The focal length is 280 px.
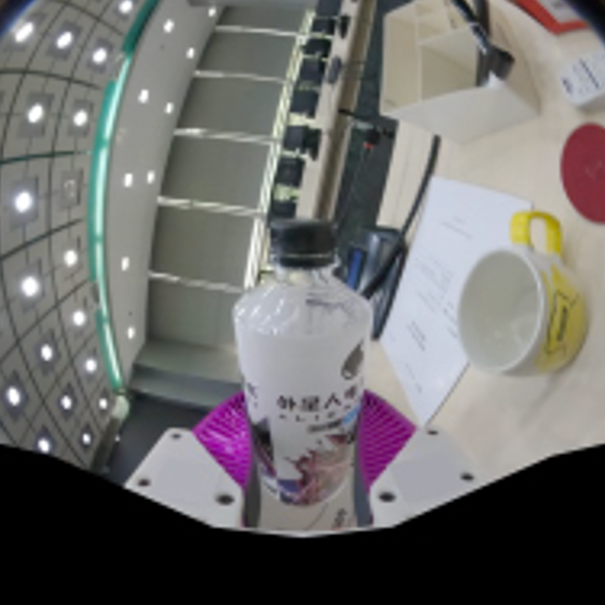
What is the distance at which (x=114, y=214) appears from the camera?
3012 mm

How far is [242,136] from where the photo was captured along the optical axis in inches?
169.22

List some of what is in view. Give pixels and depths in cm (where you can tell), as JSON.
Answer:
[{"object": "clear plastic bottle", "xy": [307, 358]}, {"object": "white table", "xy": [458, 165], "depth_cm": 29.7}, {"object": "yellow handle", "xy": [551, 226]}]

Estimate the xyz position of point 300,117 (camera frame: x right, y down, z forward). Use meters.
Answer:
(-0.035, -3.330, 4.294)

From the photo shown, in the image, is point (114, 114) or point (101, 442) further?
point (101, 442)

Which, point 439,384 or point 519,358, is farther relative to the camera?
point 439,384

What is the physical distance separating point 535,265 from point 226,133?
17.414 ft

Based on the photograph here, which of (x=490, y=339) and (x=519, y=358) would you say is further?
(x=490, y=339)

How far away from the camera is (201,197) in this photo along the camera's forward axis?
4576 millimetres

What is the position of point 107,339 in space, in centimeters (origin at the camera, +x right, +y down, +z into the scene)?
(-292.3, 61.6, 345.9)

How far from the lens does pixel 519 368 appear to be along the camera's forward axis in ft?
0.412

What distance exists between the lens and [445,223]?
32.8 cm

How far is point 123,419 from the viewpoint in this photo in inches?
141.01

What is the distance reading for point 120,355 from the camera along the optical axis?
3.872 metres

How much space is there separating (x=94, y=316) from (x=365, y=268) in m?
3.836

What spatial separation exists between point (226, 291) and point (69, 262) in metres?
3.130

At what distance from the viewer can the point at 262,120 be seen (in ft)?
13.943

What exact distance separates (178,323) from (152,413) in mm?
1939
